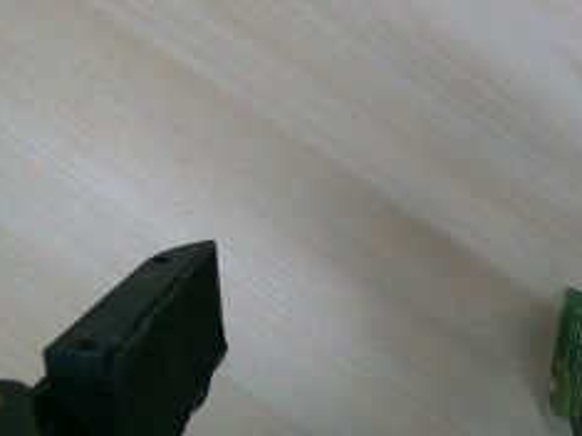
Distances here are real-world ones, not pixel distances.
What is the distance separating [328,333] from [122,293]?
0.354 ft

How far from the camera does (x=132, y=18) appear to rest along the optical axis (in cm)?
19.5

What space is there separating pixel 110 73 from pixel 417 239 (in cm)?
11.8

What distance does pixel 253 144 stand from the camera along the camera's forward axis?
0.608 feet

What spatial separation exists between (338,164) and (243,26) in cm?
5.6

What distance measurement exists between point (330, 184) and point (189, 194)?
0.157 ft

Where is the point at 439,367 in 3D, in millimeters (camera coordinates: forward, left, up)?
(171, -49, -50)

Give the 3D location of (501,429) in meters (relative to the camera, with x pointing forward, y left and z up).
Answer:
(0.166, -0.069, -0.070)

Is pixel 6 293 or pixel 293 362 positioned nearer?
pixel 293 362

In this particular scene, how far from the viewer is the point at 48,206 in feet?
0.658

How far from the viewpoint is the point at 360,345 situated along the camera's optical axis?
177 mm

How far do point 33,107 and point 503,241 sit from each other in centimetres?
16.6

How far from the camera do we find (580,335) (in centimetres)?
14.2

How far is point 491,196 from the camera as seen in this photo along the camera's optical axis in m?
0.168

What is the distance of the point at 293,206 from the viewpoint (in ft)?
0.597

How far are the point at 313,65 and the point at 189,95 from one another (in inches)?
1.69

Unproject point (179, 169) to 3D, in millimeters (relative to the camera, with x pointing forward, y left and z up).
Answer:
(191, 37, 16)

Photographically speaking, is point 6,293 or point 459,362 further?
point 6,293

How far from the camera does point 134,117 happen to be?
194 millimetres

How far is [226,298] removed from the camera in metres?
0.186
